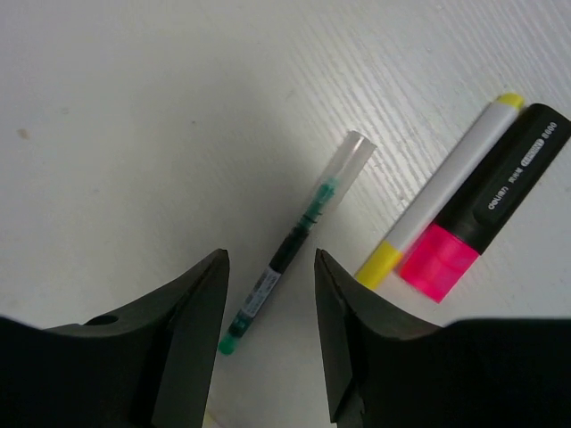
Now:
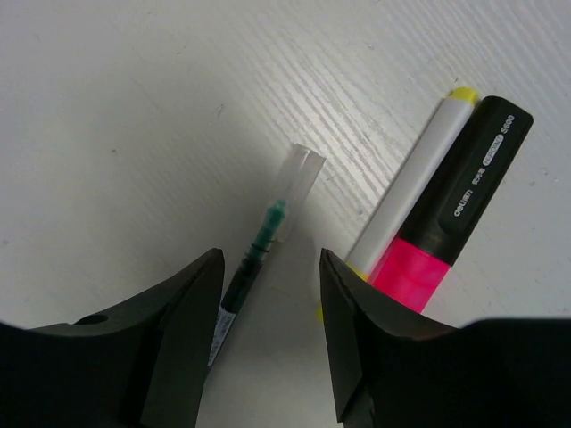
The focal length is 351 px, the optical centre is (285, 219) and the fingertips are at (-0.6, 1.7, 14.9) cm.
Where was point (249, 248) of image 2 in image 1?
[300, 218]
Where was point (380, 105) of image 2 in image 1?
[431, 104]
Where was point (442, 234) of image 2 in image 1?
[475, 223]
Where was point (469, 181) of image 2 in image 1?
[506, 179]
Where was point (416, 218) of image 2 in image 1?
[452, 208]
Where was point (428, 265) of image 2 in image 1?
[459, 251]
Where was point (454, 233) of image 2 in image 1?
[487, 224]
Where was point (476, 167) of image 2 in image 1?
[514, 166]
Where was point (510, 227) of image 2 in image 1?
[542, 227]
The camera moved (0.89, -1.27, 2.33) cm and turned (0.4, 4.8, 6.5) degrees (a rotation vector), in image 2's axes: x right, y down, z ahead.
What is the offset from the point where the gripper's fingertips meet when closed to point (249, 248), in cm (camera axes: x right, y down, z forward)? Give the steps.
Same point in image 1: (300, 218)
Lens distortion: small
With the camera's turn undone = (300, 218) rotated by (-0.4, -4.8, -6.5) degrees = (271, 220)
Shift in y = 220 - 248 = -28 px
Pixels from centre = 220 - 219 = 1 px
Depth = (focal length · move down - pixels from centre · move ahead) / shift = (351 · (-1.27) - 1 · 2.33) / (-28) = (-445.77 - 2.33) / (-28) = -448.1 / (-28) = 16.0 cm
Right of the camera = (x - centre x) · depth / focal length = (249 - 285) · 16.0 / 351 = -1.6 cm
Down from the camera = (y - centre y) · depth / focal length = (248 - 219) · 16.0 / 351 = 1.3 cm
Offset = (right, down, depth) - fingertips = (-1.6, 1.3, 16.0) - (-0.6, 1.7, 14.9) = (-1.0, -0.4, 1.1) cm
If I closed now, would that point be between the fingertips? maybe
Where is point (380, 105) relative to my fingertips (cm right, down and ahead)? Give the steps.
Same point in image 1: (431, 104)
Lens distortion: small
With the camera's turn undone = (431, 104) rotated by (-0.4, -4.8, -6.5) degrees = (384, 96)
Shift in y = 96 - 105 = -9 px, too small to triangulate
Estimated depth ≈ 15.8 cm
Right of the camera = (x - centre x) · depth / focal length = (380 - 285) · 15.8 / 351 = 4.3 cm
Down from the camera = (y - centre y) · depth / focal length = (105 - 219) · 15.8 / 351 = -5.1 cm
Offset = (right, down, depth) - fingertips = (4.3, -5.1, 15.8) - (-0.6, 1.7, 14.9) = (4.9, -6.8, 0.9) cm
If I closed now, would that point be between the fingertips? no
